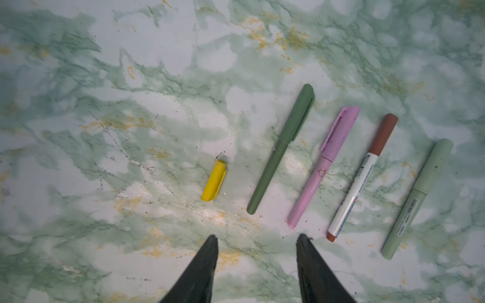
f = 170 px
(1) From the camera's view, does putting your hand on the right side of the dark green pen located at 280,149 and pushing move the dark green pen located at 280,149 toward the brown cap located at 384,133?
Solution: No
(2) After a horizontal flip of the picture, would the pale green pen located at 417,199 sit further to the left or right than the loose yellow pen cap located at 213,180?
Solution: Left
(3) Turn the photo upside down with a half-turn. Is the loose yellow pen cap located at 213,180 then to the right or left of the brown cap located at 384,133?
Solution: Right
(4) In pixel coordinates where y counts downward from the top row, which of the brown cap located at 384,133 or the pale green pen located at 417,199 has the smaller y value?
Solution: The brown cap
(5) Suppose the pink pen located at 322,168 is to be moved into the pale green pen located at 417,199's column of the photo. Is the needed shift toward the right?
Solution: Yes
